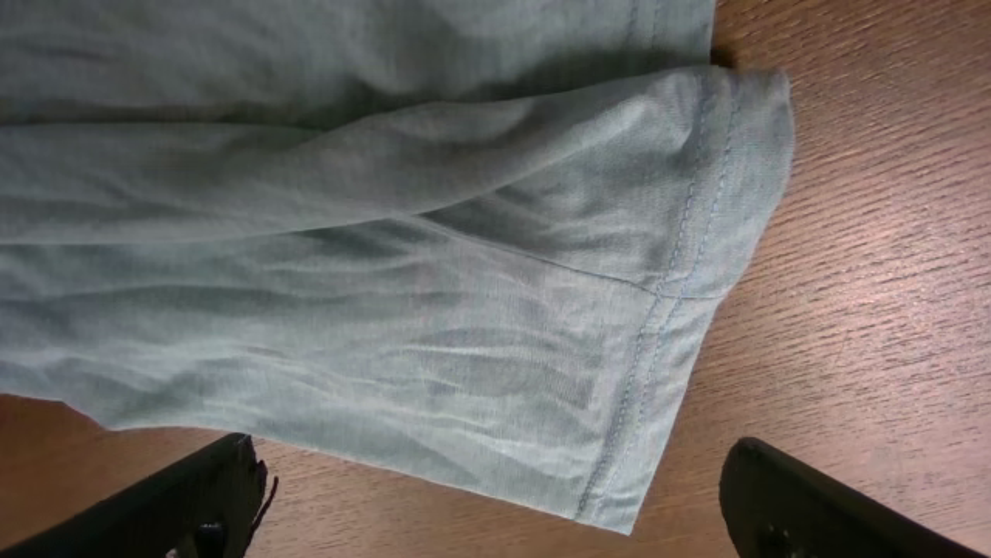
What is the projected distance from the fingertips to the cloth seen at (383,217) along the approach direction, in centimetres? 8.0 cm from the fingertips.
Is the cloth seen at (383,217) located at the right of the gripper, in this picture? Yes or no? no
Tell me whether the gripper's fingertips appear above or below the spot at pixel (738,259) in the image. The gripper's fingertips appear below the spot at pixel (738,259) in the image.
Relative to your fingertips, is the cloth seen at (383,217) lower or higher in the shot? The cloth seen at (383,217) is higher in the shot.
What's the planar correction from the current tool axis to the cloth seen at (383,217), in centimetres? Move 3.4 cm left and 2.2 cm up.
